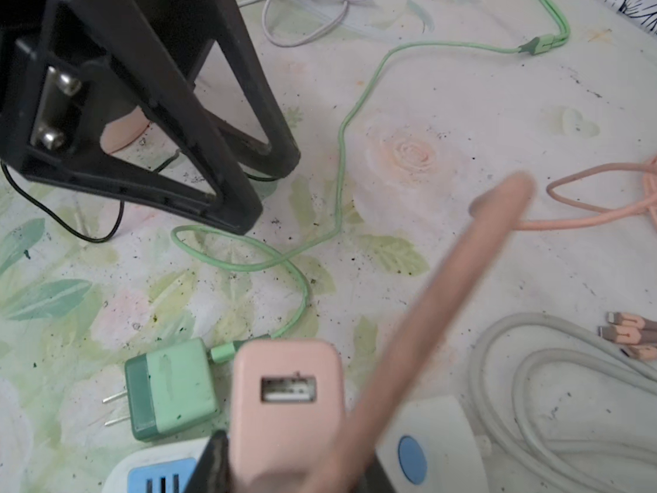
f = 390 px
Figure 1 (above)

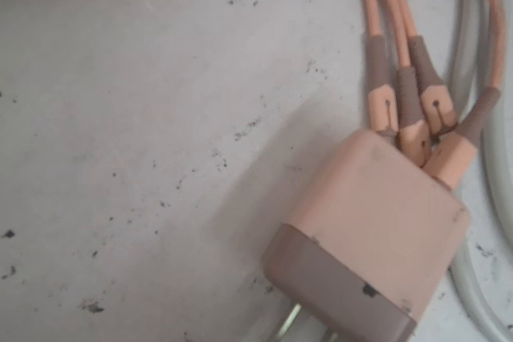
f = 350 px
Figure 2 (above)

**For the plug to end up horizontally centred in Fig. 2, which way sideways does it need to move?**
left

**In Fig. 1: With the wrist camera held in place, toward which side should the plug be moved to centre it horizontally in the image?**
right

